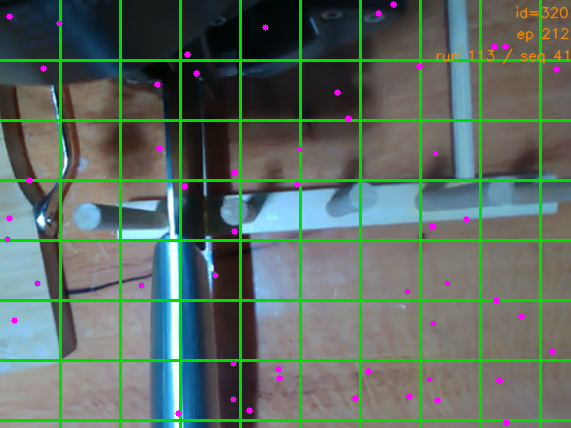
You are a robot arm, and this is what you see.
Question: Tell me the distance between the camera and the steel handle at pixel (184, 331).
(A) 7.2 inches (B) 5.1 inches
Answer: (A) 7.2 inches

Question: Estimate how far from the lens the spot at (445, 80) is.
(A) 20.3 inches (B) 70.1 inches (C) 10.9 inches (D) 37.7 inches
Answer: (C) 10.9 inches

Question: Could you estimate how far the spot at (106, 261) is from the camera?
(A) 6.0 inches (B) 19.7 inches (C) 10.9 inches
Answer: (C) 10.9 inches

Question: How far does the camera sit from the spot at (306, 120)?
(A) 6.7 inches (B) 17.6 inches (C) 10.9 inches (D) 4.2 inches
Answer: (C) 10.9 inches

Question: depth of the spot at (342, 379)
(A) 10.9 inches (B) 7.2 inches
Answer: (A) 10.9 inches

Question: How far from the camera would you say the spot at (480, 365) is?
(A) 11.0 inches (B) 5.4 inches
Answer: (A) 11.0 inches

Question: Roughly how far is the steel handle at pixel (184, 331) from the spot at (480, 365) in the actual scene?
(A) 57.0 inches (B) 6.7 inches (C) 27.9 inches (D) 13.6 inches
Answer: (B) 6.7 inches

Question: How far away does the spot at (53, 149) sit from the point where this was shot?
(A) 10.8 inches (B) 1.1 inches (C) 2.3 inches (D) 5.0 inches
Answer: (A) 10.8 inches

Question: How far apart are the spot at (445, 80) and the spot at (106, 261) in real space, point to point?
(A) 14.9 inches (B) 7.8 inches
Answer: (B) 7.8 inches

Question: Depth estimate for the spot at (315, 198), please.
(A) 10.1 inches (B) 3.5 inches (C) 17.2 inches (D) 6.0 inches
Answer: (A) 10.1 inches

